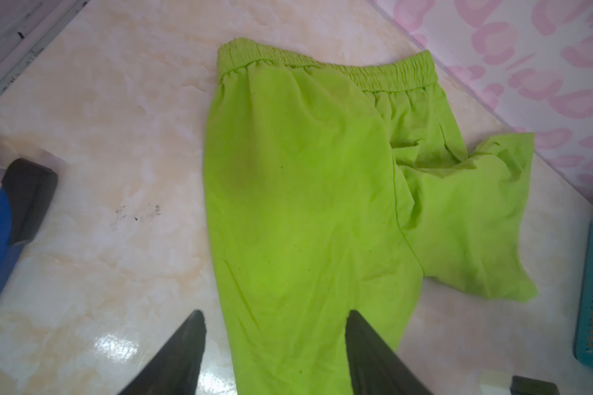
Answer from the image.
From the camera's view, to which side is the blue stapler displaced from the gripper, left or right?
left
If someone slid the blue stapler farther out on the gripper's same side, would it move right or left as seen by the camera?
left
